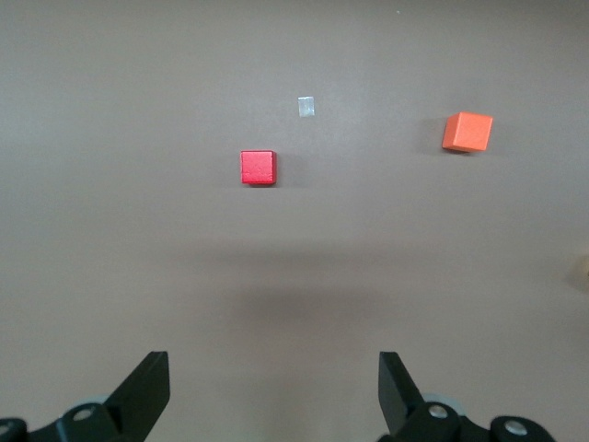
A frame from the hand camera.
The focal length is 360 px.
<question>Give your best guess for how wide the red block is. Roughly is fine.</question>
<answer>Approx. 2 in.</answer>
<question>Measure the straight-line distance from the orange cube at (467, 132) to the red block at (259, 168). Roughly is fine.</question>
<answer>Approx. 12 in.</answer>
<question>is the orange cube thinner than 1.3 in across
True or false?</question>
<answer>False.</answer>
<question>What's the range from the camera to the orange cube? Roughly is fine.</question>
<answer>Approx. 20 in.</answer>
